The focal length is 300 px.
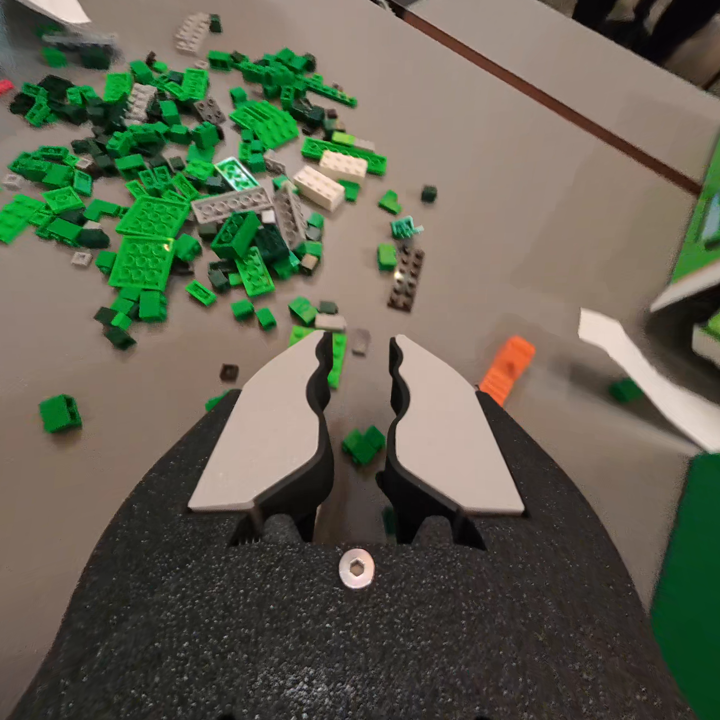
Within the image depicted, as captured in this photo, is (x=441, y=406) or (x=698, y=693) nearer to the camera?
(x=441, y=406)

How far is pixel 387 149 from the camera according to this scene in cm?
24.2

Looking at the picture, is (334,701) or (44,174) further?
(44,174)

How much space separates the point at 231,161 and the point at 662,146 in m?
0.388

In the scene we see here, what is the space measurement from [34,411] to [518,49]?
50.8cm

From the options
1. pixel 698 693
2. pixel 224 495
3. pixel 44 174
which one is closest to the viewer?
pixel 224 495

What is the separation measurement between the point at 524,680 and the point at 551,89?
1.428 ft

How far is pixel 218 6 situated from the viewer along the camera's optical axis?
0.282m

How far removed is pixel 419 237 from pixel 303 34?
0.247m

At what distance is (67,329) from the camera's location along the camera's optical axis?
6.48 inches

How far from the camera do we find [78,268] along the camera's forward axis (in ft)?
0.581

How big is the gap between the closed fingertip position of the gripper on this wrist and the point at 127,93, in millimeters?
266

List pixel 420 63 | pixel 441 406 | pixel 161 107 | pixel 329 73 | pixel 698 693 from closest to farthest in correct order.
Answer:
pixel 441 406, pixel 698 693, pixel 161 107, pixel 329 73, pixel 420 63

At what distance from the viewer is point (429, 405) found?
8.8 cm

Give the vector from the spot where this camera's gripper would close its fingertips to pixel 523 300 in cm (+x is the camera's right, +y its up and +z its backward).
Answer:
(11.1, 3.0, -6.2)

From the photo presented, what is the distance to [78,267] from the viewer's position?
177 millimetres

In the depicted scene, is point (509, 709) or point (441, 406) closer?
point (509, 709)

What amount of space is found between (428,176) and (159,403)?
243mm

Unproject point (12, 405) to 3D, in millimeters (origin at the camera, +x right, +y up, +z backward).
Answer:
(-171, -23, -149)

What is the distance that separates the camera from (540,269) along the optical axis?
217 millimetres

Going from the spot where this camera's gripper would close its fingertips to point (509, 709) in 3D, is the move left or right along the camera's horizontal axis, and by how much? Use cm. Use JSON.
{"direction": "right", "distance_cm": 1.8}

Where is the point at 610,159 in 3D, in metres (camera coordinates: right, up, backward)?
(0.224, 0.178, -0.269)

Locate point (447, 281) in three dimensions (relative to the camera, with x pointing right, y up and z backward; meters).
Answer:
(0.059, 0.053, -0.204)

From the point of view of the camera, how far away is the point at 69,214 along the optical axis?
0.180 metres

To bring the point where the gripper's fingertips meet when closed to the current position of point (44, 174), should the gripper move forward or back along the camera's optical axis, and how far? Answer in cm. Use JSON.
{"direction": "forward", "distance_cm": 4.6}

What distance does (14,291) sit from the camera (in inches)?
6.61

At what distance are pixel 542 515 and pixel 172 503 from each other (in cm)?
7.6
